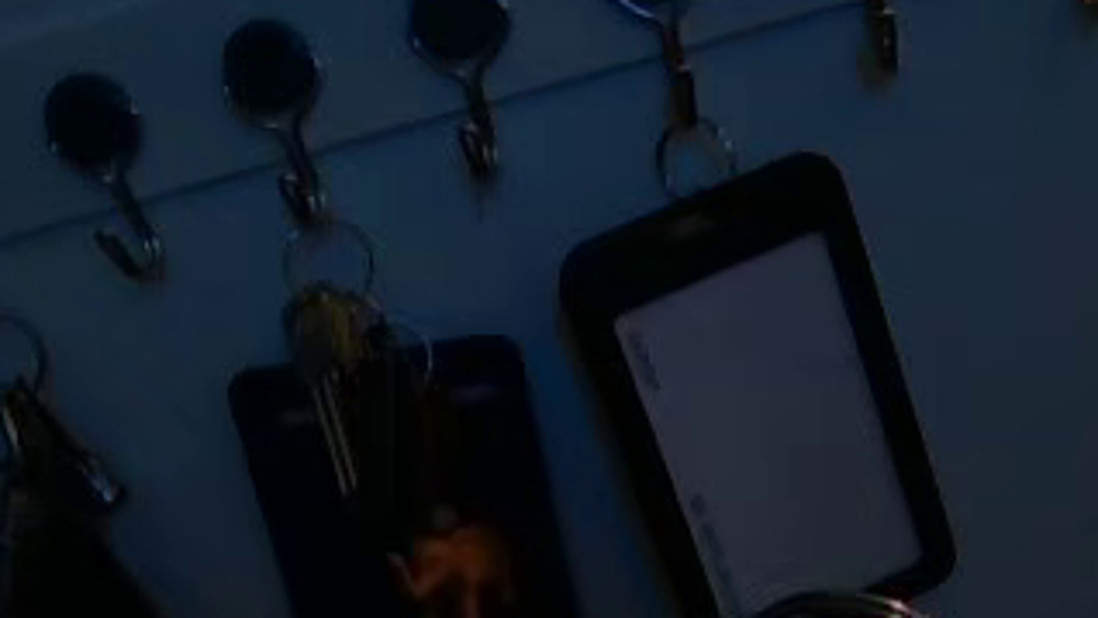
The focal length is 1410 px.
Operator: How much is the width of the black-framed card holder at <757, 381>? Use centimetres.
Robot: 6 centimeters
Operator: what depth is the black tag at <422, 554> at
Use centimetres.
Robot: 27 centimeters
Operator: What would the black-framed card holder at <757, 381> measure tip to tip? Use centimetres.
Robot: 8 centimeters
